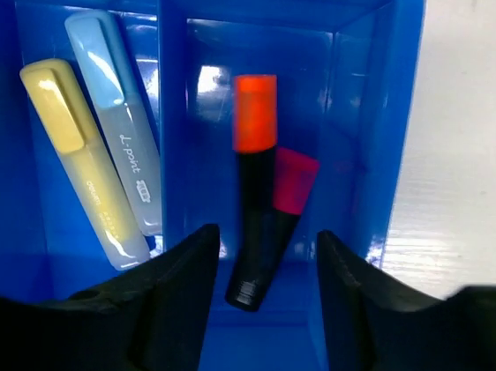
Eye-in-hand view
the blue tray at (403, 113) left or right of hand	right
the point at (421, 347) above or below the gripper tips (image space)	below
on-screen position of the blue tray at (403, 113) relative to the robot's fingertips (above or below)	above
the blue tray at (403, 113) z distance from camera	4.9 inches
